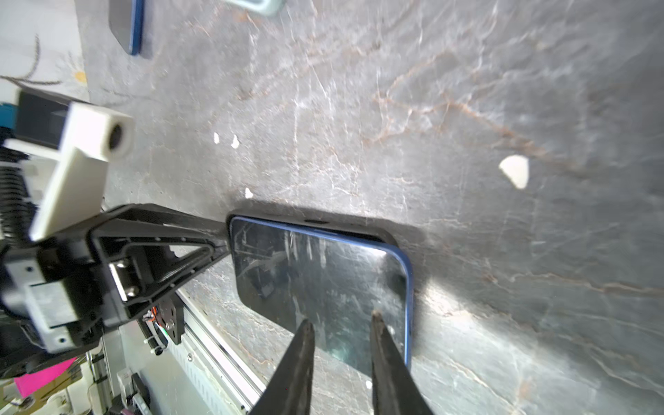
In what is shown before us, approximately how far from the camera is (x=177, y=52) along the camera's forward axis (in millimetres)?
229

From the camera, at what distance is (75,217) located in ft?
0.54

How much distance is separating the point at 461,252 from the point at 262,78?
0.16 metres

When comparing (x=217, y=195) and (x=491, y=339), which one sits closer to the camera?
(x=491, y=339)

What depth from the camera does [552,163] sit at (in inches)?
3.34

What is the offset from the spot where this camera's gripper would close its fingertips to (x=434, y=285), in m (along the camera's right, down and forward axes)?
(0.047, -0.010, 0.022)

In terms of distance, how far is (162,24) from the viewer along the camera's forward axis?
0.24m

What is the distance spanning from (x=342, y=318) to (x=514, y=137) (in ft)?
0.39

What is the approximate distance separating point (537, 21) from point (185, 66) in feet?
0.87

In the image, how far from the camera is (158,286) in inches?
6.87

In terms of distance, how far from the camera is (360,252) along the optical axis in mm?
120

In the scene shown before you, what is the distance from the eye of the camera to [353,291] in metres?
0.13

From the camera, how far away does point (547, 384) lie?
96mm

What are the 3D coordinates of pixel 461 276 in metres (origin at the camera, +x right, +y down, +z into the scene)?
(0.056, 0.034, 0.109)

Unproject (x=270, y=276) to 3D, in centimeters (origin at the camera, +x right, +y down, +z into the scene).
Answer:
(-5.0, 5.1, 16.7)

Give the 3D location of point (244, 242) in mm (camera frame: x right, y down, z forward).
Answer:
(-73, 31, 178)

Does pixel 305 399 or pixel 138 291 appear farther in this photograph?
pixel 138 291

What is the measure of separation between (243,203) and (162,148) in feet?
0.55

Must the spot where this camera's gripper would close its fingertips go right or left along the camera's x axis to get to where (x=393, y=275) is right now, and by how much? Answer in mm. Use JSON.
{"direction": "right", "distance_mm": 26}

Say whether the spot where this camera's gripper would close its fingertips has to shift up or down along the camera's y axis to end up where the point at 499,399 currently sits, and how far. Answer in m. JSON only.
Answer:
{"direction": "down", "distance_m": 0.036}

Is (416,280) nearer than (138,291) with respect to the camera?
Yes

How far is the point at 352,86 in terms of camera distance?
12.6cm

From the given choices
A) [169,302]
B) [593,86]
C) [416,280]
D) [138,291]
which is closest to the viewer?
[593,86]

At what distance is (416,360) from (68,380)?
1405mm

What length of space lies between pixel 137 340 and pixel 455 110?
27.81 inches

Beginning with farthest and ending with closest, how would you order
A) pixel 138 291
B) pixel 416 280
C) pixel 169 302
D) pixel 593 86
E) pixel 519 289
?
pixel 169 302 → pixel 138 291 → pixel 416 280 → pixel 519 289 → pixel 593 86

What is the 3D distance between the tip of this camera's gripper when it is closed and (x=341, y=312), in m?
0.04
